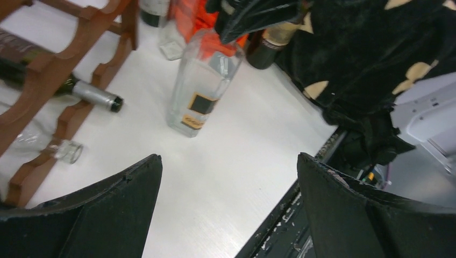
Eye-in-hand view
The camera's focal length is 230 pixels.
[request] Scanning upward from the bottom edge of the image, which of the wine bottle at (x=19, y=51) or the black cap at (x=118, y=103) do you hit first?
[reply] The black cap.
[request] If a robot that mixes up left and right were told to grab the one on the right in this view, which of the black cap at (x=118, y=103) or the wine bottle at (x=19, y=51) would it grab?
[reply] The wine bottle.
[request] Which horizontal direction in the camera image points from the wine bottle at (x=19, y=51) toward the black cap at (x=118, y=103): right or left?
[reply] Right.
